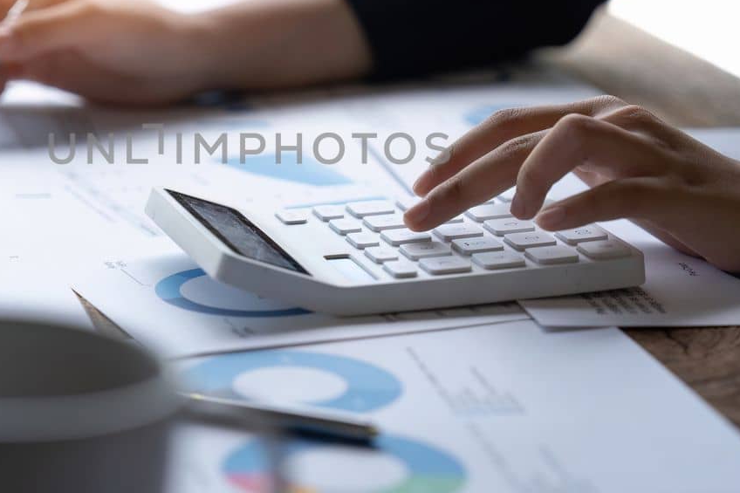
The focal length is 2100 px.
> Along the viewing direction, how far away is the white calculator in m?
Around 0.565m
> Find the distance between the surface at column 280, row 84 and the camera. (in m)
Around 0.807m
> Estimate how far from the lens the surface at column 292, row 342 is. (in m)
Around 0.529m
> What's the distance from my viewpoint to the surface at column 688, row 342 in m?
Around 0.538m
> what depth is the surface at column 503, row 254 at
(in m)
Around 0.567m
> Could you tell me how far apart the surface at column 292, row 342 and the white calculator at column 392, row 255 really are in m?
Around 0.050m
